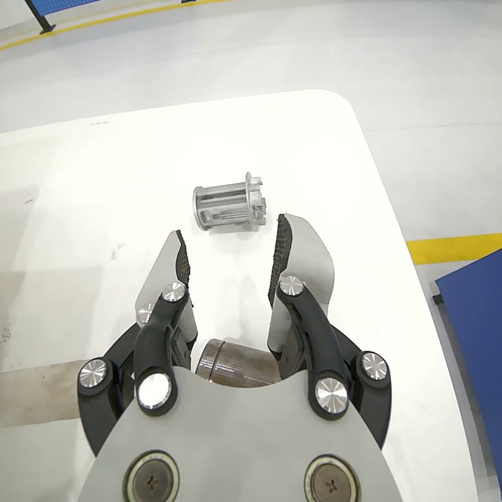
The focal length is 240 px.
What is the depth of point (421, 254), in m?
0.88
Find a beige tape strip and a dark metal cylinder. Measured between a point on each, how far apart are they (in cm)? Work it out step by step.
Beige tape strip: pixel (37, 395), depth ≈ 21.2 cm
Dark metal cylinder: pixel (226, 363), depth ≈ 16.3 cm
Offset in the image plane ≈ 18.2 cm
Depth offset = 21.2 - 16.3 = 4.9 cm
Straight-line distance = sqrt(offset in the image plane^2 + depth offset^2) = sqrt(18.2^2 + 4.9^2) = 18.8 cm
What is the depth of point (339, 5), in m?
1.70
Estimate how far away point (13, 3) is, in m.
1.92
